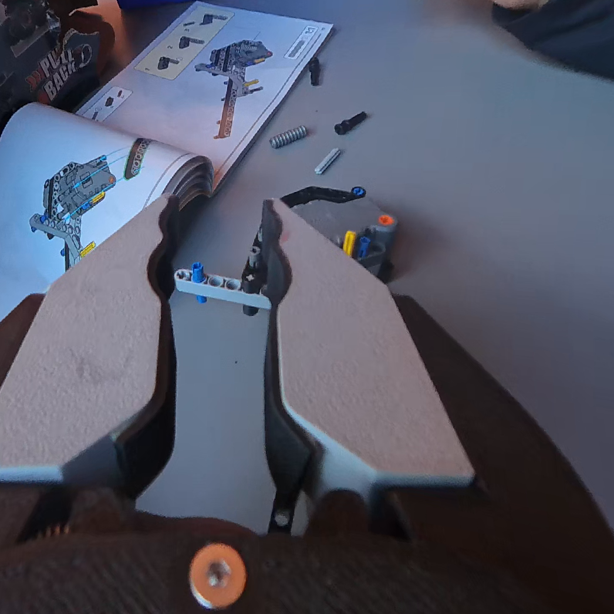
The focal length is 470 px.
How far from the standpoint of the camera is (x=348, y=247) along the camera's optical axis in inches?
8.48

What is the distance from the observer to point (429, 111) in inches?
12.45

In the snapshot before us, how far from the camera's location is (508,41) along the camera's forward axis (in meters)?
0.358

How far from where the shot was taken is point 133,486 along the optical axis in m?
0.074

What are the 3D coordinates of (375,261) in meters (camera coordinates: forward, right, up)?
(0.231, 0.030, 0.024)

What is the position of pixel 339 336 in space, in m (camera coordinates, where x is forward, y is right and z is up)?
(0.089, 0.005, -0.004)

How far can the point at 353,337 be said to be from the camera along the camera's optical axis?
0.291 ft

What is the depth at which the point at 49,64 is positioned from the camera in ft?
0.857

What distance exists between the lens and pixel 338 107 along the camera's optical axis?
0.315 metres

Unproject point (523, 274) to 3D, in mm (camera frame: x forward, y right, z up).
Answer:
(259, 104, 20)

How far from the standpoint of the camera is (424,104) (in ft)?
1.050

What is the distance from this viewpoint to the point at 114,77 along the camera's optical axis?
1.034ft

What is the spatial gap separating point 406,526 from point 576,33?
1.150ft
